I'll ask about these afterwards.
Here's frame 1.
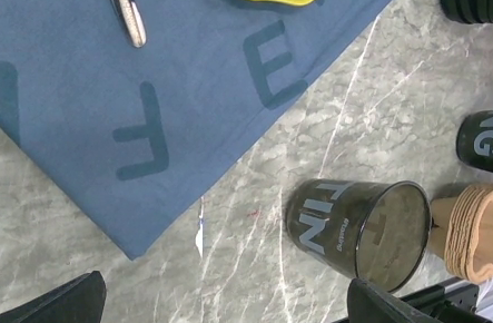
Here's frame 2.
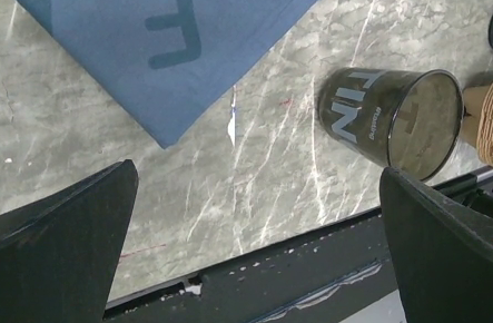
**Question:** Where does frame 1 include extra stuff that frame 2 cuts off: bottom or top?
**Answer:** Top

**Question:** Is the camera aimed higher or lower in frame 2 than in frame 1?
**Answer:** Lower

